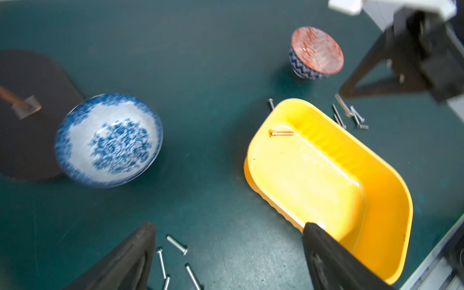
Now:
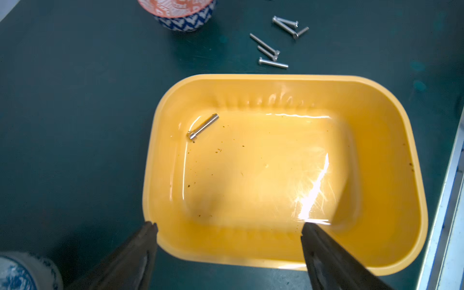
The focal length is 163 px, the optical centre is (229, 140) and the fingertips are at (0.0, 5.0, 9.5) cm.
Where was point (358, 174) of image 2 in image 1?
[360, 232]
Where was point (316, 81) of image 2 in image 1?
[371, 156]
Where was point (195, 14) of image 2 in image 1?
[317, 73]
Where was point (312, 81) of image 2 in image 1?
[369, 154]
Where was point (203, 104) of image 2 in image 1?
[292, 121]
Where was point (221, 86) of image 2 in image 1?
[314, 119]
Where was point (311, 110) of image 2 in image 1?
[350, 172]
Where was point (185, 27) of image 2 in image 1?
[305, 73]
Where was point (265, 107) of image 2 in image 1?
[324, 150]
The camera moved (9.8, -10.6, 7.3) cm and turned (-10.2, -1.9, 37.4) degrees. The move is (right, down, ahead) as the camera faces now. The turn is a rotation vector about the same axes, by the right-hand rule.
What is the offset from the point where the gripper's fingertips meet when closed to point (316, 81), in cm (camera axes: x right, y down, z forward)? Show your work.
Same point in image 1: (371, 156)
Lens distortion: small, but non-square pixels can throw off triangulation
Depth by eye ≈ 16.8 cm
Right of the camera ≈ 9.0 cm
Down from the camera ≈ -5.7 cm
From the fingertips = (right, down, depth) − fingertips = (9.0, -5.7, 16.8) − (0.0, 5.0, 9.5) = (9.0, -10.7, 7.3) cm
Between the fingers? no
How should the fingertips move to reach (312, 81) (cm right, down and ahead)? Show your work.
Same point in image 1: (369, 154)
Lens distortion: small, but non-square pixels can throw off triangulation
Depth by eye ≈ 16.8 cm
Right of the camera ≈ 8.6 cm
Down from the camera ≈ -5.7 cm
From the fingertips = (right, down, depth) − fingertips = (8.6, -5.7, 16.8) − (0.0, 5.0, 9.5) = (8.6, -10.7, 7.3) cm
Between the fingers? no
